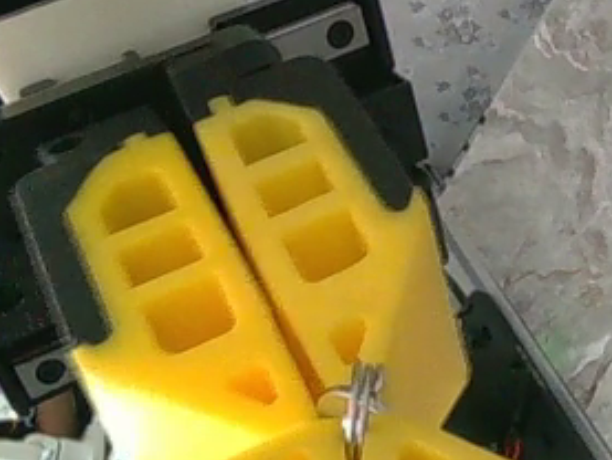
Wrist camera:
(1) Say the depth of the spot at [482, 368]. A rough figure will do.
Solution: 60 centimeters, roughly.
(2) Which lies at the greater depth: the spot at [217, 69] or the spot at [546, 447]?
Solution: the spot at [546, 447]
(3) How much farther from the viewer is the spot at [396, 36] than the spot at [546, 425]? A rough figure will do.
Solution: Close to 23 centimeters.
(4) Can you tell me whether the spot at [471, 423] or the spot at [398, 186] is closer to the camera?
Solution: The spot at [398, 186] sits closer.
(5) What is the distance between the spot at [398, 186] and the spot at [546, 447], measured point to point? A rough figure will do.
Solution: approx 48 centimeters
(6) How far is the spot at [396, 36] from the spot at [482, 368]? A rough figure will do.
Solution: About 34 centimeters apart.
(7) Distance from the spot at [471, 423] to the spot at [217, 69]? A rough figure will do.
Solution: It's about 47 centimeters.
